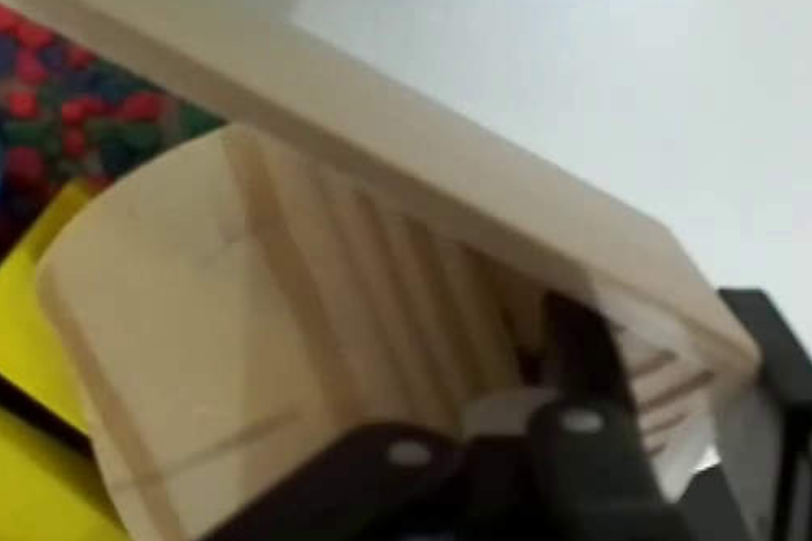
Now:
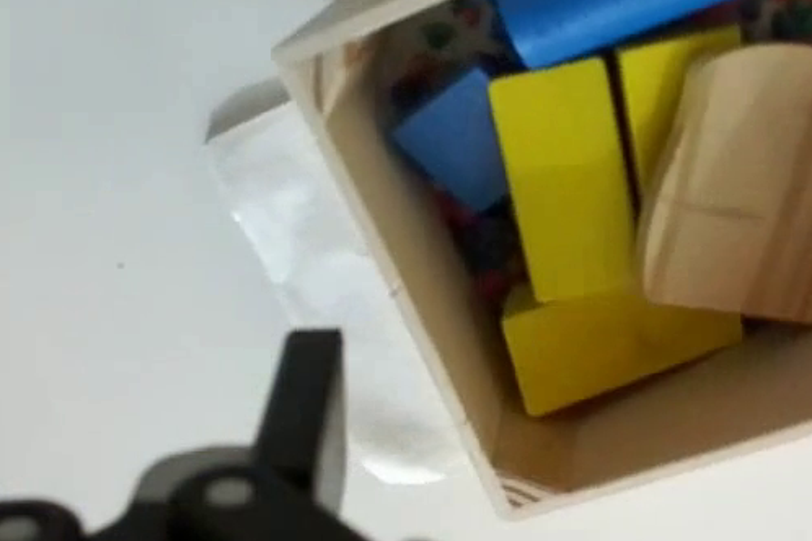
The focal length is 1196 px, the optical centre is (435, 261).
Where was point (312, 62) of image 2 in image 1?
out of view
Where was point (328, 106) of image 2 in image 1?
out of view
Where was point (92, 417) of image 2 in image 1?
out of view
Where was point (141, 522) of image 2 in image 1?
on the gripper
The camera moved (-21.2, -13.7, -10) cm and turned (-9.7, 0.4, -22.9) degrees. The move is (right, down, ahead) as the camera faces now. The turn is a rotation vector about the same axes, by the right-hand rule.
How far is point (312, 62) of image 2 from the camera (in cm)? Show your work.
Match in image 1: out of view, so can't triangulate
Depth: about 26.3 cm
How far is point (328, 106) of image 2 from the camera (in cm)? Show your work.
Match in image 1: out of view, so can't triangulate
Depth: about 26.7 cm
